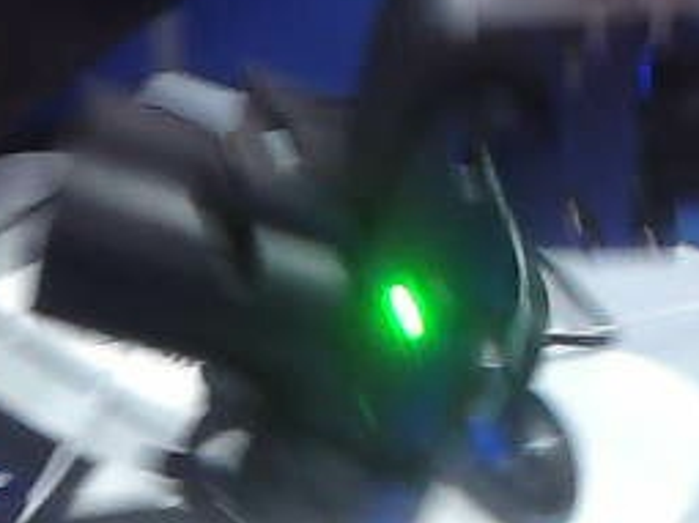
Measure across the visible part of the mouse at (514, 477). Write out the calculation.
Real size ≈ 5.2 cm
Endpoints: (480, 502), (569, 439)
Size in the image = √((569 - 480)² + (502 - 439)²) = 109 px
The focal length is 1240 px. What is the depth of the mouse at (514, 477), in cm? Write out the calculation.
Distance from the camera = focal length × real size / size in the image = 1240 × 5.2 / 109 = 59.2 cm
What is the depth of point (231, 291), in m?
0.283
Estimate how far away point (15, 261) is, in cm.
68.5
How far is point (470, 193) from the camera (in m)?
0.267
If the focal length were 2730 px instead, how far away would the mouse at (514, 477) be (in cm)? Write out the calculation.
Distance from the camera = focal length × real size / size in the image = 2730 × 5.2 / 109 = 130.2 cm
